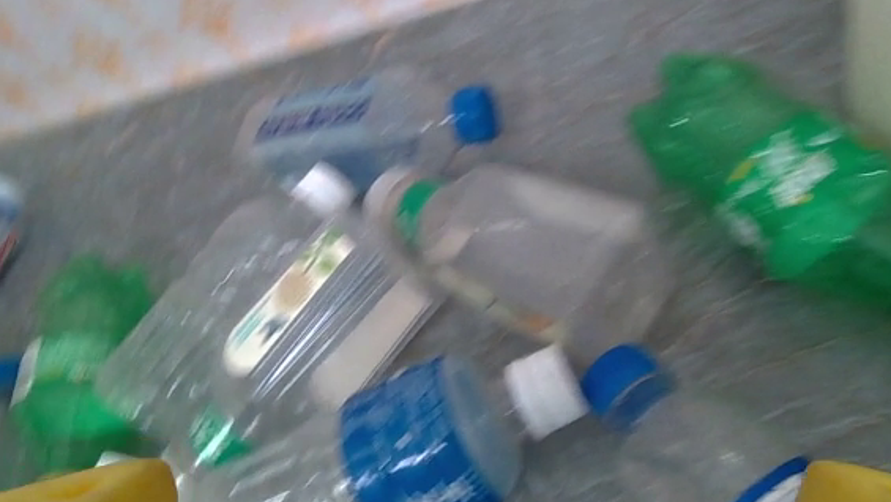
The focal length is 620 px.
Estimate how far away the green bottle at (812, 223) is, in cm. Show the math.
Physical span ≈ 5.8 cm
Opposite edges: (777, 279), (865, 142)
Span in pixels = √((865 − 777)² + (279 − 142)²) = 163 px
Distance = focal length × physical span ÷ span in pixels = 620 × 5.8 ÷ 163 = 22.1 cm
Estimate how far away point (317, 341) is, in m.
0.278
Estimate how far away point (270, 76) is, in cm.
51.9
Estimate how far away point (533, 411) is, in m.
0.230
